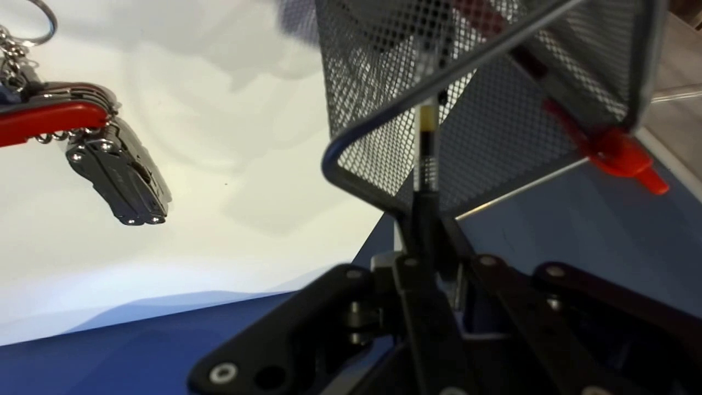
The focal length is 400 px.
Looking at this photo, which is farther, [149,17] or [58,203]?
[58,203]

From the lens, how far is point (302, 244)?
1.472 feet

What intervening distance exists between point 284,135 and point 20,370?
1.512 ft

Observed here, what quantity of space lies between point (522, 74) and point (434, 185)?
2.25 inches

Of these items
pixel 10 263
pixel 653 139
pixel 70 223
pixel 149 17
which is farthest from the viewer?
pixel 653 139

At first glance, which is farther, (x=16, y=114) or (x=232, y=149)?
(x=232, y=149)

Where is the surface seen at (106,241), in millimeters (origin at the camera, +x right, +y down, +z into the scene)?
(-203, 34, 331)

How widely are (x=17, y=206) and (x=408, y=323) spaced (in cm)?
28.9

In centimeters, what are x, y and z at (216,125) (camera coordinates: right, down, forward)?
(-8.6, -4.6, 25.0)

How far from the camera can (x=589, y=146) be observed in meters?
0.156

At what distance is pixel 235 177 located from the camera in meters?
0.304

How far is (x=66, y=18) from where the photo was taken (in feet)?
0.556

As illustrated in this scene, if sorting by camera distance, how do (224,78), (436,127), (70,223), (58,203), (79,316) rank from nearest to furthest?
(436,127), (224,78), (58,203), (70,223), (79,316)

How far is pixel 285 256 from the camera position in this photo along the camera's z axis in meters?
0.465

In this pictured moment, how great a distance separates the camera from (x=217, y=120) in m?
0.246

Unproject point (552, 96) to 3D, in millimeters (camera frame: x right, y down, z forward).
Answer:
(78, -41, 159)

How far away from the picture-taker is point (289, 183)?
33.0 centimetres

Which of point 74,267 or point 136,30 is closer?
point 136,30

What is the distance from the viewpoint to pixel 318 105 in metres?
0.258

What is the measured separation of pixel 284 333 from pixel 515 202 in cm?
75.8

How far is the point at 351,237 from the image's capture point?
470 mm

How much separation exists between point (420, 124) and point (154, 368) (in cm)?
50.7
